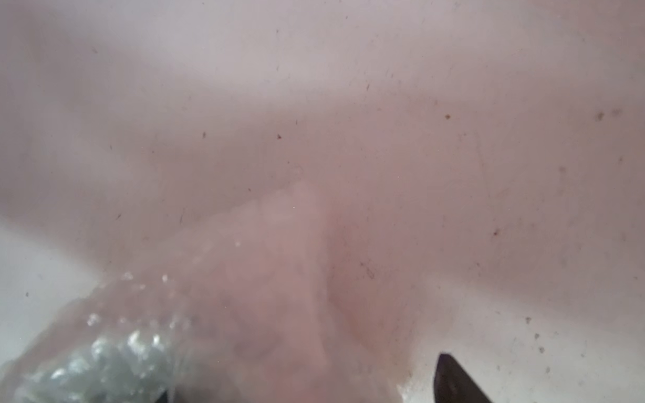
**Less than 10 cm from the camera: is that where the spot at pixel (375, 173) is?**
No

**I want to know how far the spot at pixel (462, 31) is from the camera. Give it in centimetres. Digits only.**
13.5

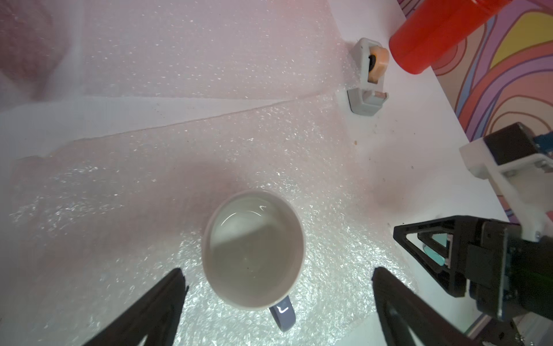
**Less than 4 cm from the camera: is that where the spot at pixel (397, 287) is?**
No

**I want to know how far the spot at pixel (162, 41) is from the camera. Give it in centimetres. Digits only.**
26.5

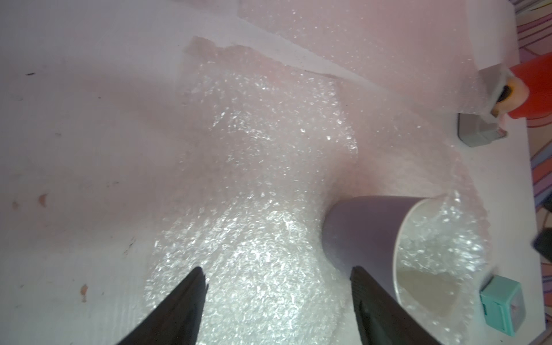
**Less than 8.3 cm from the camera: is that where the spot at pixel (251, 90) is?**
No

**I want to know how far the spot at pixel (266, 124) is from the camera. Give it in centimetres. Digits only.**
18.7

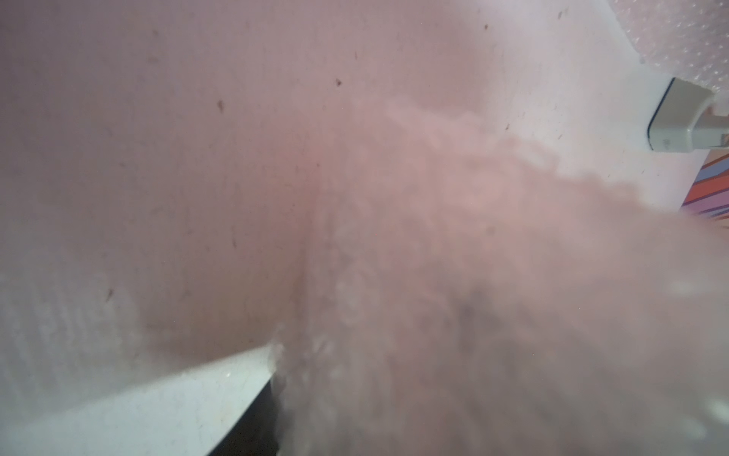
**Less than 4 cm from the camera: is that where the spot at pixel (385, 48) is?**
No

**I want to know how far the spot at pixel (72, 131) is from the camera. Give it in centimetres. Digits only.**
5.6

